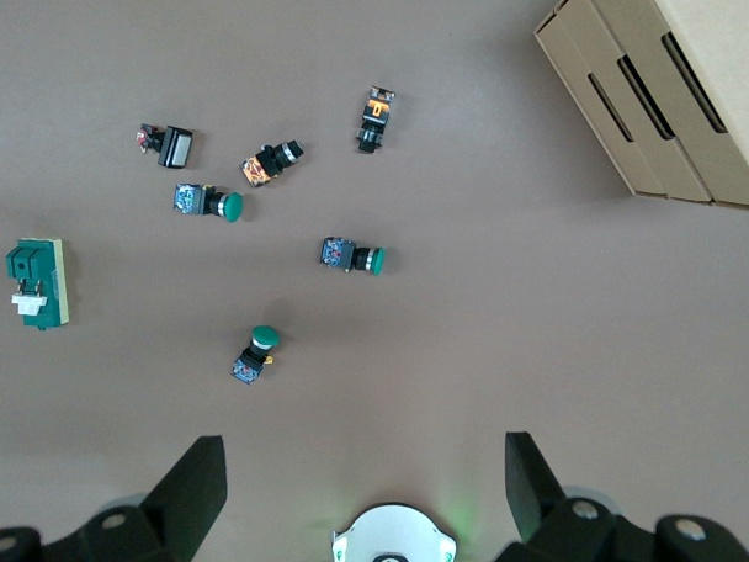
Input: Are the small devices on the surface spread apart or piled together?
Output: Spread apart
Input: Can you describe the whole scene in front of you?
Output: I'm looking down at a plain grey-beige surface with several small dark devices scattered over the left and middle, some with green round ends. A larger teal device with a white part sits at the left edge, and a beige object with dark slots is in the top right corner. Two black gripper fingers and a white rounded part show along the bottom.
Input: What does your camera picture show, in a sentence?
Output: It shows small electronic-looking parts spread out on a plain grey-beige surface, with black gripper fingers at the bottom and a beige slotted object in the top right corner.
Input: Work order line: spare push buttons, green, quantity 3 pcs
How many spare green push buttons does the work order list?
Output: The work order lists 3 pcs.
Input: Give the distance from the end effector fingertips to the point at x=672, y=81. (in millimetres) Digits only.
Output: 384
